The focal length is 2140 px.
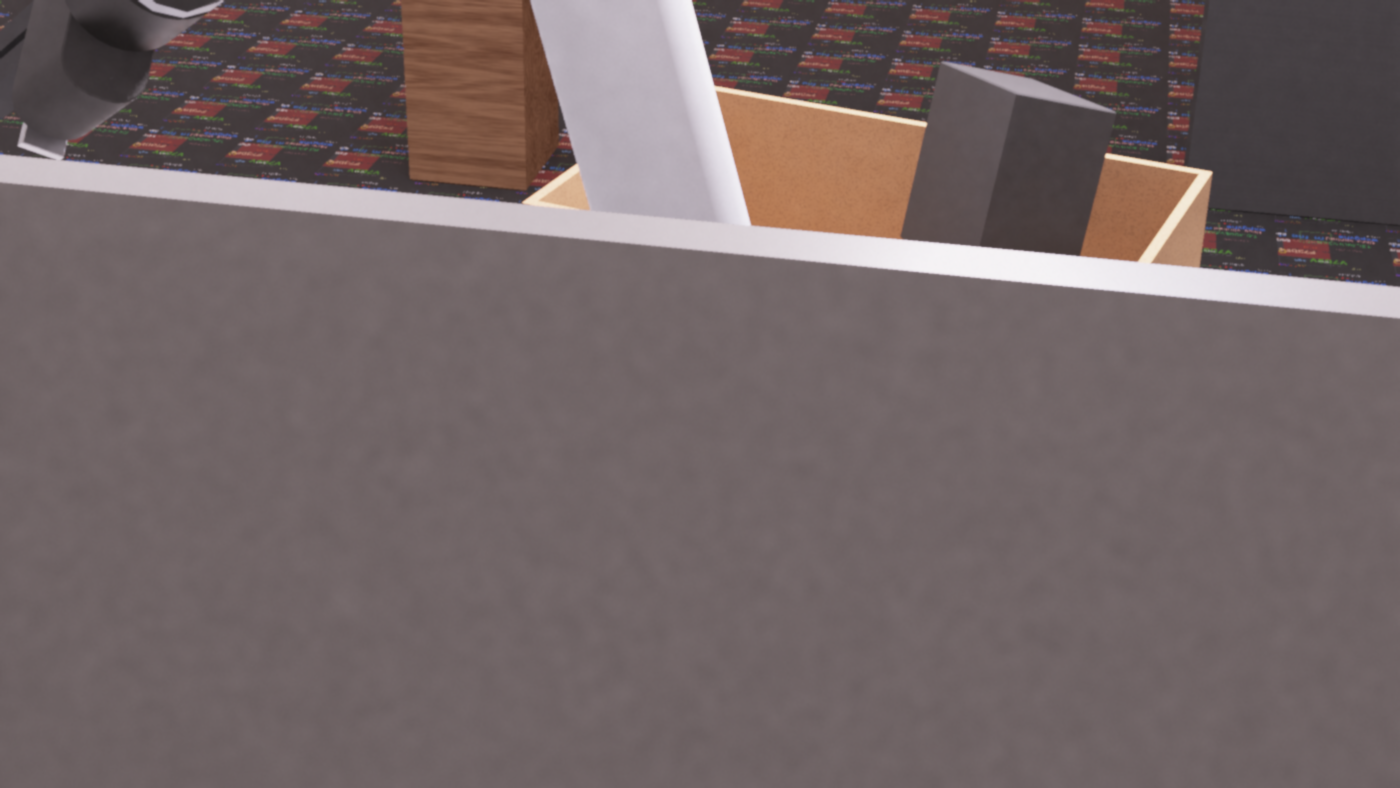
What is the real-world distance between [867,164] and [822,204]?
3.9cm

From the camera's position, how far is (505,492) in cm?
64.4

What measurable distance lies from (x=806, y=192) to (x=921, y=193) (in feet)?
0.398

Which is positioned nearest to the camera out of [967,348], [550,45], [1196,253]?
[967,348]

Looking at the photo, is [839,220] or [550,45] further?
[839,220]

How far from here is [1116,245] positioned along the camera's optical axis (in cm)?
115.3

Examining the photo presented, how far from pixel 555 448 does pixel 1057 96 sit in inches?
19.03

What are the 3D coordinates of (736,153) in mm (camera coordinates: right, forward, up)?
(21, 1229, 138)

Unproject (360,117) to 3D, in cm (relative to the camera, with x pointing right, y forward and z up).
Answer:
(-57.2, 360.9, 46.6)

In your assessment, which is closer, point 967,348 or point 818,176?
point 967,348

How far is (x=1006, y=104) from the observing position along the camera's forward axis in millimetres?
1015

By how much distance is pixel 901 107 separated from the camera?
12.125ft

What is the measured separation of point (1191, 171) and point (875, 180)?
0.177 metres

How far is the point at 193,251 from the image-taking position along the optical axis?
0.628 m

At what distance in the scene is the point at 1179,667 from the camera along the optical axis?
62.5 cm

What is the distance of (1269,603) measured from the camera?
610 mm

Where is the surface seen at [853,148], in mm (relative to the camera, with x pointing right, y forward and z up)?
(86, 1196, 137)

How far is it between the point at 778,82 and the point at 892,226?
2.633 meters

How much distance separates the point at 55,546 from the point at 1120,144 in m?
3.043

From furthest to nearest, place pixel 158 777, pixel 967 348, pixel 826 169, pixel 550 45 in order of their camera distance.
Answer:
1. pixel 826 169
2. pixel 550 45
3. pixel 158 777
4. pixel 967 348

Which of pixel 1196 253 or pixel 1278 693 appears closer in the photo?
pixel 1278 693

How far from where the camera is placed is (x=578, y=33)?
798mm

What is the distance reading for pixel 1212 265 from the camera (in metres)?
3.127
